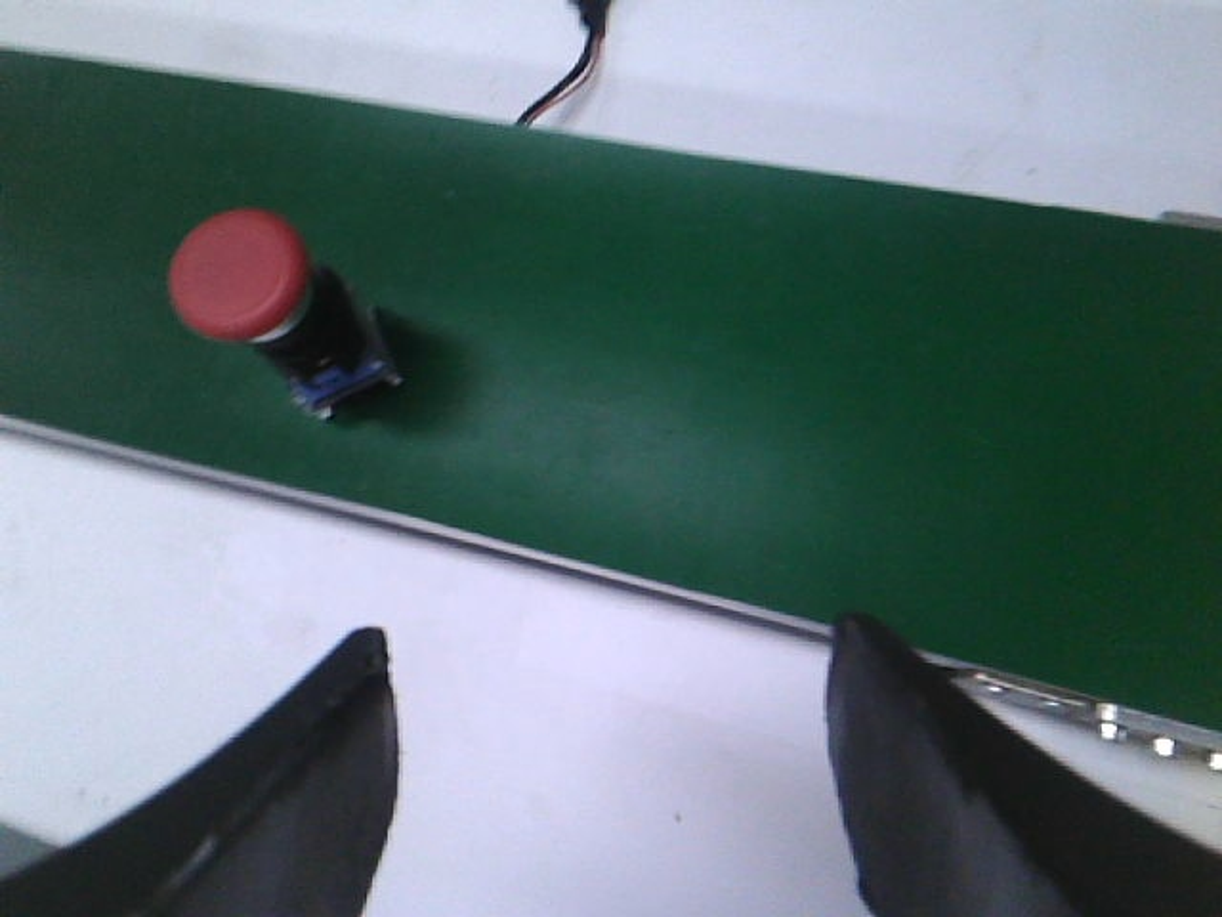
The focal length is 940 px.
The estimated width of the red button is 0.036 m.
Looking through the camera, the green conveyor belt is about 0.295 m away.
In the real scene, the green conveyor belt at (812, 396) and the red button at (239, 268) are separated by 0.170 m, point to point.
